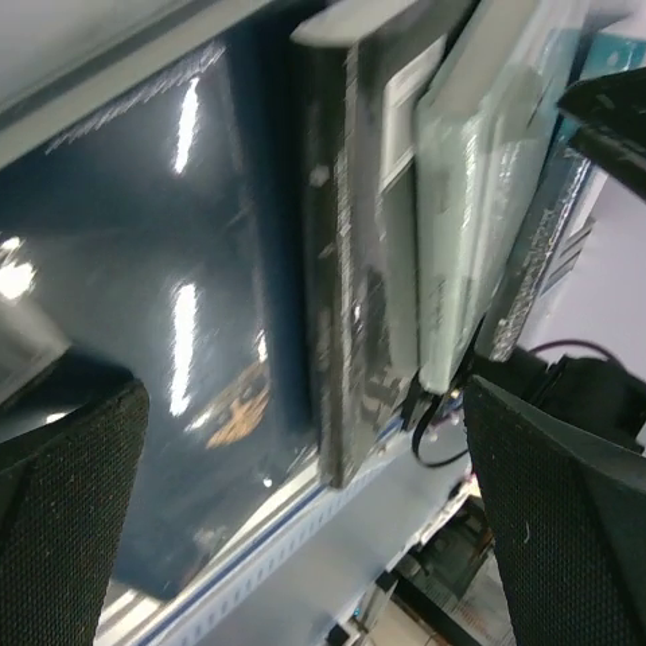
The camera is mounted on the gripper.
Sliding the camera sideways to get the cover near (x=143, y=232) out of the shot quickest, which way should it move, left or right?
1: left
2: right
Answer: 2
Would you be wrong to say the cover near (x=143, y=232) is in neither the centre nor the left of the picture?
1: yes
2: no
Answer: 1
